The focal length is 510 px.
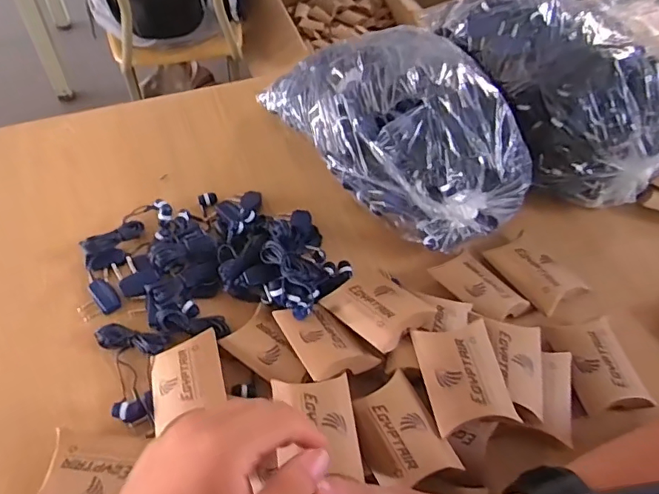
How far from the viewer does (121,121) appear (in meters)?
0.58

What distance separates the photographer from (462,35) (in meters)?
0.55

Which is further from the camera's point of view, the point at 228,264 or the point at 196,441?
the point at 228,264

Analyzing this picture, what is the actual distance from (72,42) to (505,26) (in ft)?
6.83

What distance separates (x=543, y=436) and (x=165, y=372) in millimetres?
282

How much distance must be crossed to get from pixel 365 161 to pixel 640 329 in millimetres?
278

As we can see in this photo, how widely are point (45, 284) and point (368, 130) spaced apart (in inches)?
12.23

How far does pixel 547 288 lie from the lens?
0.45m

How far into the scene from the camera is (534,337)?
0.41 m

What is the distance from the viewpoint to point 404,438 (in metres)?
0.35

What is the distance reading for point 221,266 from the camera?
1.414ft

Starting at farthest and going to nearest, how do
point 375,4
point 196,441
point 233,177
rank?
1. point 375,4
2. point 233,177
3. point 196,441

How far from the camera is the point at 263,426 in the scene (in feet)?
0.81

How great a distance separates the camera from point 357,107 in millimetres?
455

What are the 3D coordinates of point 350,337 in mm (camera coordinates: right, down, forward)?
(16, 70, 395)

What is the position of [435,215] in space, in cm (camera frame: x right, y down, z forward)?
(8.9, -2.7, 44.5)

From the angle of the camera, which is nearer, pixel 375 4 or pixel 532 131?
pixel 532 131

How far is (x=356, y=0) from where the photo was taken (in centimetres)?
173.5

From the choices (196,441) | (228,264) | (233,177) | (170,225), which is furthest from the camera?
(233,177)

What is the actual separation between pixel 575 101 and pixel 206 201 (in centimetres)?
35.3

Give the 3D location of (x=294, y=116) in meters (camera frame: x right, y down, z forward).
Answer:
(-0.038, -0.136, 0.541)

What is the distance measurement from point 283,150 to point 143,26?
882 millimetres

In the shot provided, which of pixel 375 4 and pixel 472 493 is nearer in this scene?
pixel 472 493
